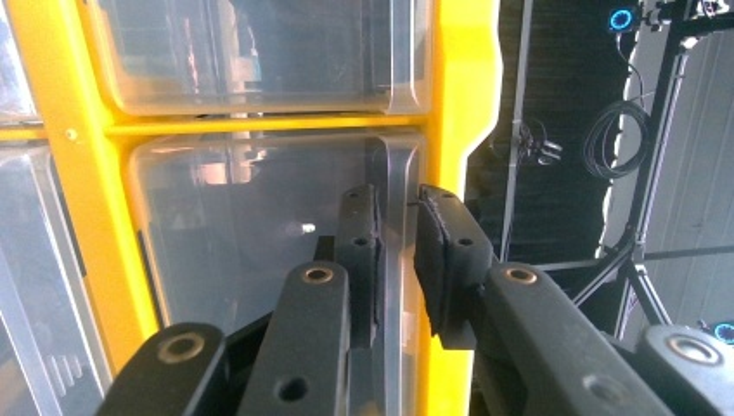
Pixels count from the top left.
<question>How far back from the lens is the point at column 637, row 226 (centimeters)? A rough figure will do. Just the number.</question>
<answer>124</answer>
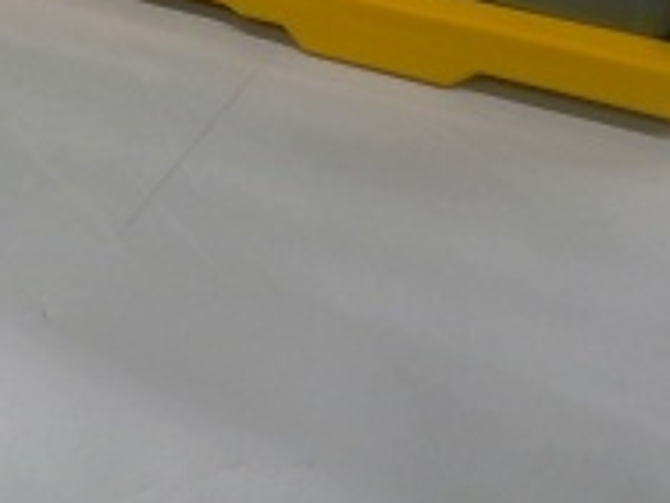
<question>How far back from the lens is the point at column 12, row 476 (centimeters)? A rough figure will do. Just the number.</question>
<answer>14</answer>
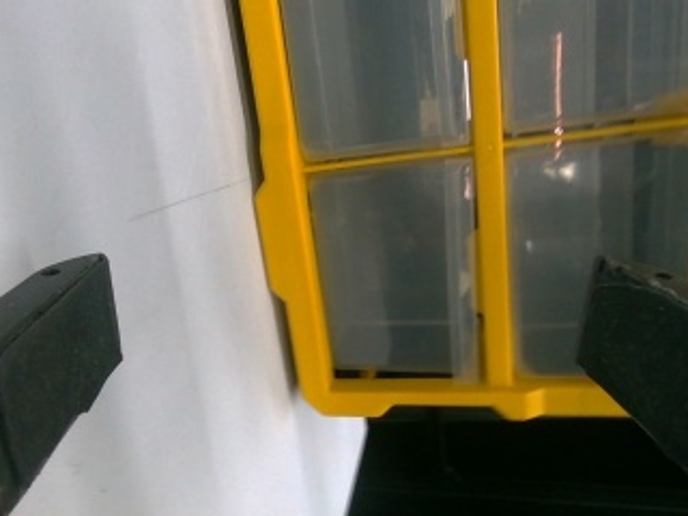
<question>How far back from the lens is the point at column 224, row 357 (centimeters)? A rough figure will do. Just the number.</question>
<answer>19</answer>
